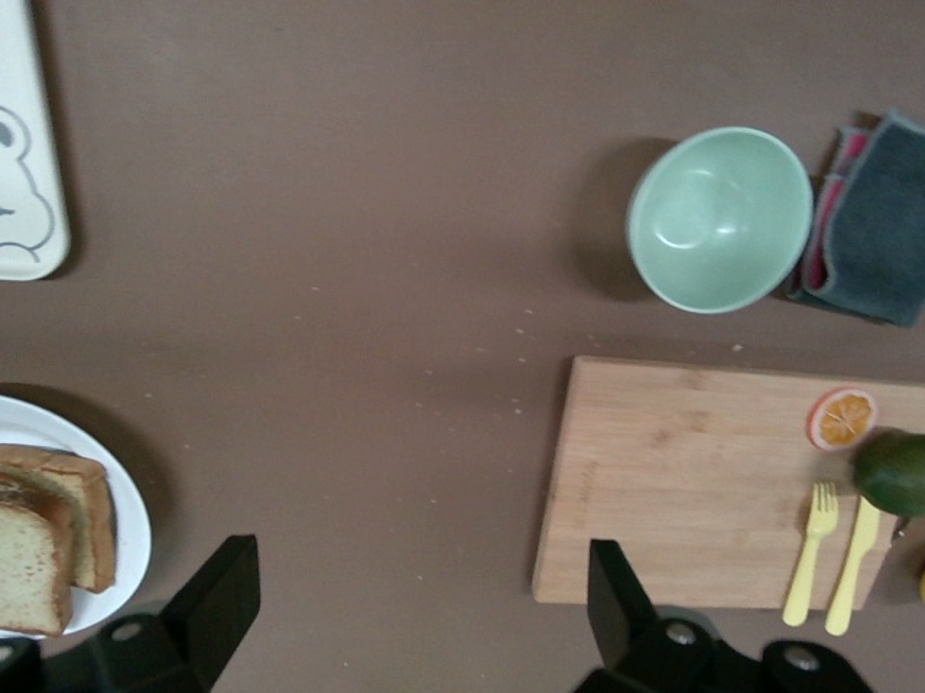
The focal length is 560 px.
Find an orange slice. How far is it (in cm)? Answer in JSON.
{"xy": [843, 417], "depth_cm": 46.1}
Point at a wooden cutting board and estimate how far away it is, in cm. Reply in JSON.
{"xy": [688, 462], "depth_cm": 47.1}
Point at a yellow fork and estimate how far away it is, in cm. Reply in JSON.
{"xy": [824, 513], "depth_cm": 48.6}
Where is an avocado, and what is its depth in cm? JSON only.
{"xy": [888, 461], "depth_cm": 43.8}
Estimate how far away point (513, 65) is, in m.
0.374
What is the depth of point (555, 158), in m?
0.394
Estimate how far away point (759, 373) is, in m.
0.451
